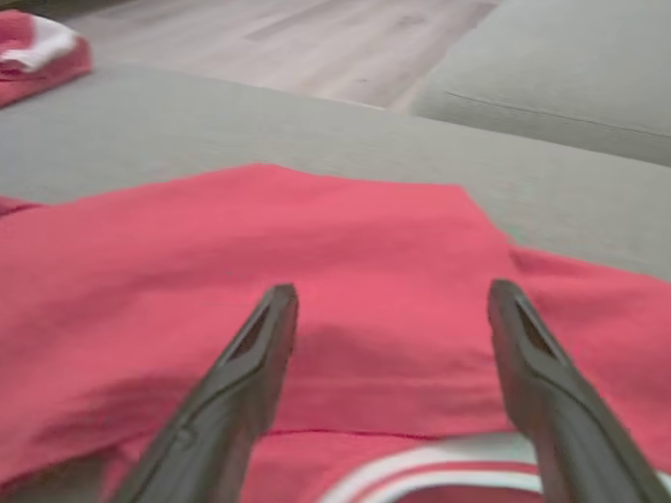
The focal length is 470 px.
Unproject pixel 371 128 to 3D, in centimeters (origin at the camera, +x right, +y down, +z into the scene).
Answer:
(2.6, -8.9, 34.4)

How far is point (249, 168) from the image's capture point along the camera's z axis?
226mm

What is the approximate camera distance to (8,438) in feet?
0.50

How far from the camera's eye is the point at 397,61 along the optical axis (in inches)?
59.67

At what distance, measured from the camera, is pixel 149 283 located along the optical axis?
18.3cm

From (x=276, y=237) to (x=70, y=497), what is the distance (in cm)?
10.8

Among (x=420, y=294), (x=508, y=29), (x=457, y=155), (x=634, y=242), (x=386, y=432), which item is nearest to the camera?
(x=386, y=432)

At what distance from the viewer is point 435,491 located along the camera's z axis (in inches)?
5.04

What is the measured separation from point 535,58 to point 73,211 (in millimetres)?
485

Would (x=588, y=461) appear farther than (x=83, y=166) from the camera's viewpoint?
No

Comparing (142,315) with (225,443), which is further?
(142,315)

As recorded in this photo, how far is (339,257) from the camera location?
176mm

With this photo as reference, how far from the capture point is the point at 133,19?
1959mm

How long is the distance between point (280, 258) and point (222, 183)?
59 mm

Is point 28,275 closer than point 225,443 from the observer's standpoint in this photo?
No

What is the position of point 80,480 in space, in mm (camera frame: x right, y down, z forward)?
(-83, 75, 160)

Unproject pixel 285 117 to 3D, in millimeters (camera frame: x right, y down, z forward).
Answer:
(-36, -99, 357)

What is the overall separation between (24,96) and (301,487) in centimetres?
41.5

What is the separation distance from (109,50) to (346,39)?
0.80m

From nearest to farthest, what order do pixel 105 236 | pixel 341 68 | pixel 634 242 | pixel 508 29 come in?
1. pixel 105 236
2. pixel 634 242
3. pixel 508 29
4. pixel 341 68

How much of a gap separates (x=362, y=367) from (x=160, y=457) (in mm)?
83

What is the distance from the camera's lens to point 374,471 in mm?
127

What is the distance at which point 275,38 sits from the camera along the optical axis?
5.690ft
